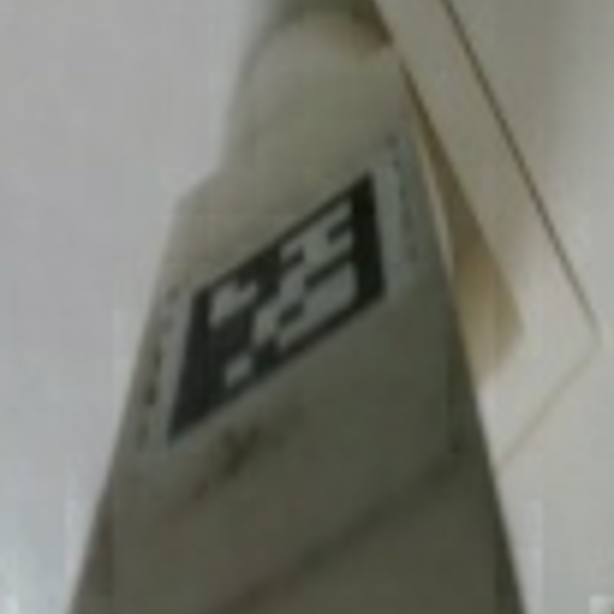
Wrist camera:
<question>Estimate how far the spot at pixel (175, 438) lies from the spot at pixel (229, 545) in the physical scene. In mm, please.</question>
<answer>Approx. 16 millimeters</answer>
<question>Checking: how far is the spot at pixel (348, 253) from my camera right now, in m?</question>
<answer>Approx. 0.090 meters</answer>
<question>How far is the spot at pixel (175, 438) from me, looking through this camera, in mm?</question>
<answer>Approx. 82 millimeters</answer>
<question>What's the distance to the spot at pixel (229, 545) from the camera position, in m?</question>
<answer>Approx. 0.068 meters</answer>
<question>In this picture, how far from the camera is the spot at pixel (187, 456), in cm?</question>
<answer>Approx. 7.9 centimeters</answer>
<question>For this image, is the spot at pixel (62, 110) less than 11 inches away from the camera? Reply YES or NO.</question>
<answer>YES</answer>
